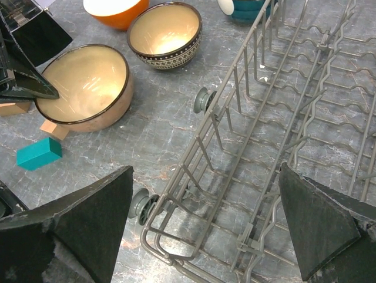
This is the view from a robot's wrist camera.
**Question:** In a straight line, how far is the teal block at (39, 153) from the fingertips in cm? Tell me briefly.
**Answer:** My estimate: 30.2 cm.

